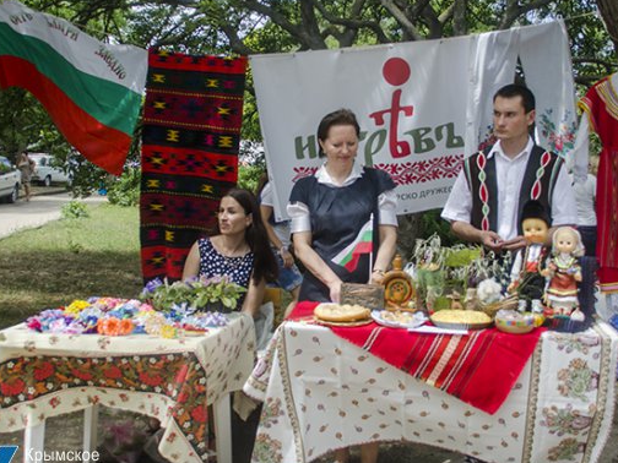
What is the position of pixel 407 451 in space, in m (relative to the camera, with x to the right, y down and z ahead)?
(0.52, 1.15, 3.91)

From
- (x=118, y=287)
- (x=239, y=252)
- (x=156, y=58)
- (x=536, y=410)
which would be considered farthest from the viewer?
(x=118, y=287)

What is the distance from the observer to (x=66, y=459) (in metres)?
3.84

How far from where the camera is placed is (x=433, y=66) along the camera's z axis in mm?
4783

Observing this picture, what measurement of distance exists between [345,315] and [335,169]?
774 mm

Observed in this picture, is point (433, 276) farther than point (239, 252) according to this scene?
No

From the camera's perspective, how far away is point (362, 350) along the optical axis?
3.09m

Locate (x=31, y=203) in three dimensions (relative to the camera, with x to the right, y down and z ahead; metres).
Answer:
(-7.80, -0.77, 21.61)

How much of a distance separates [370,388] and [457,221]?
0.92 metres

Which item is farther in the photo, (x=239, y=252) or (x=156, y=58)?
(x=156, y=58)

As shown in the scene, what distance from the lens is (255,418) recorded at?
434cm

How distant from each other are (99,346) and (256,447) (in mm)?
778

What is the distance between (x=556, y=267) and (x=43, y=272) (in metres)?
7.52

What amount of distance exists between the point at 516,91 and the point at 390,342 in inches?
49.3

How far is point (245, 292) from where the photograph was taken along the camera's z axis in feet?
12.4

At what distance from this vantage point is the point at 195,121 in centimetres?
481

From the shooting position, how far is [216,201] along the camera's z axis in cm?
485

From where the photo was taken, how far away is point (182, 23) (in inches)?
233

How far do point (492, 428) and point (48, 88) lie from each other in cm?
327

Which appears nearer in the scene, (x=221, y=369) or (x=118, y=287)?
(x=221, y=369)

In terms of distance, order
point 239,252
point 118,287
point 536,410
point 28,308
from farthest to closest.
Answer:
point 118,287
point 28,308
point 239,252
point 536,410

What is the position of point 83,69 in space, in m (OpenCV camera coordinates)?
(-1.36, -0.98, 4.67)

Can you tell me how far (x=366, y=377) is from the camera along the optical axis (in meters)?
3.13
